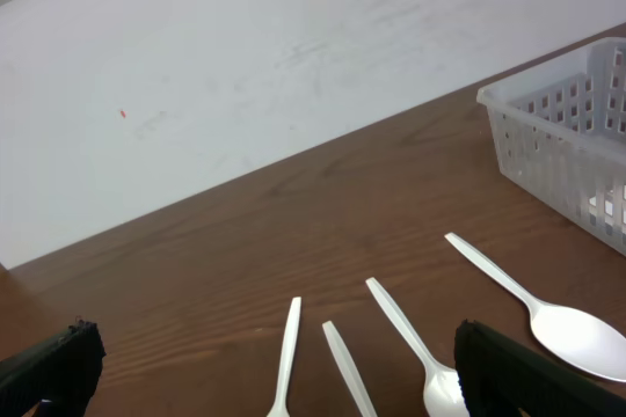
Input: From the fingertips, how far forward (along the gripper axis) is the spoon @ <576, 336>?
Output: 95 millimeters
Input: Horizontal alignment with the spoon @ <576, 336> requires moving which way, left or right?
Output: Right
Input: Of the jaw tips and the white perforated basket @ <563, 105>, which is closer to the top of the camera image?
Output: The white perforated basket @ <563, 105>
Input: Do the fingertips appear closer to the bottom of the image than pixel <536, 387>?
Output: No
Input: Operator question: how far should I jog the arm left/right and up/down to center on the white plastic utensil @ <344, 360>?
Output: Right 52 millimeters / down 148 millimeters
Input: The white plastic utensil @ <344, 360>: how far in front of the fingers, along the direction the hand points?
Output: 127 millimeters
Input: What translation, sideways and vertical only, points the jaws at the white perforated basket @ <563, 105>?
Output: Right 274 millimeters / up 5 millimeters
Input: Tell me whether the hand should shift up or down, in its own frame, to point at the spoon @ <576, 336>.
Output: Down
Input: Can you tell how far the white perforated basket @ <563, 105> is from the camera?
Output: 351 millimeters
